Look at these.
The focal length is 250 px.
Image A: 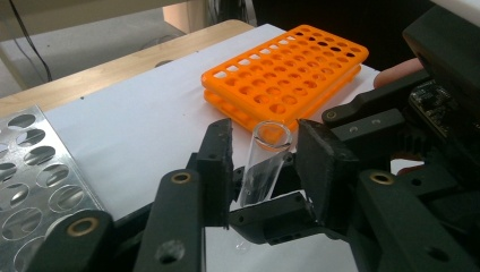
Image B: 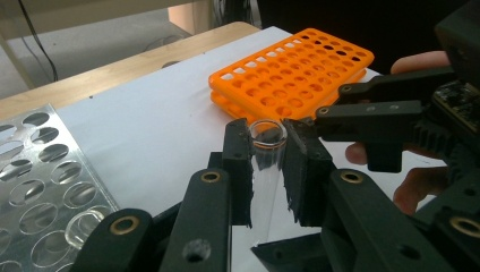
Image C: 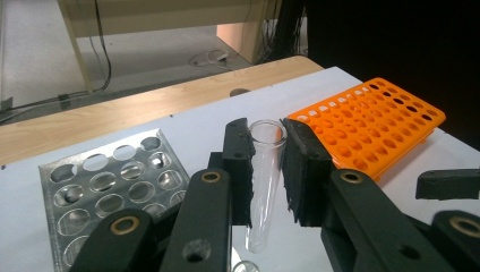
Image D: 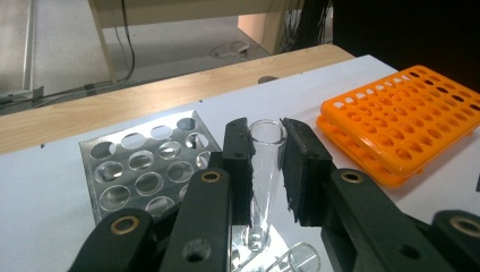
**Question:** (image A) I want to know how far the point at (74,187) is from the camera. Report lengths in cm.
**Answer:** 15.8 cm

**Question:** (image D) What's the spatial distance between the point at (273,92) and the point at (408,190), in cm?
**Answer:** 22.5 cm

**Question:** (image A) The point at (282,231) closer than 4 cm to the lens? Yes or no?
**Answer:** no

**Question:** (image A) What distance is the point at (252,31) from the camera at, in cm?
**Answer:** 50.8 cm

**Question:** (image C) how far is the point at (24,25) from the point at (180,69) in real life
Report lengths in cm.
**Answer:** 140.4 cm

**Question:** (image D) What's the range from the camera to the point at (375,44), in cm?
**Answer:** 116.6 cm

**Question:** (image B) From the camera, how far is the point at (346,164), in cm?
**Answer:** 28.3 cm

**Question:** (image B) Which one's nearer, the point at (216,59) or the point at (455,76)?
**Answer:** the point at (455,76)

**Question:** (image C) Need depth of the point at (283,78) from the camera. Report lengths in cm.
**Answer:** 52.9 cm

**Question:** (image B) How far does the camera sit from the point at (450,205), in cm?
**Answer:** 7.0 cm

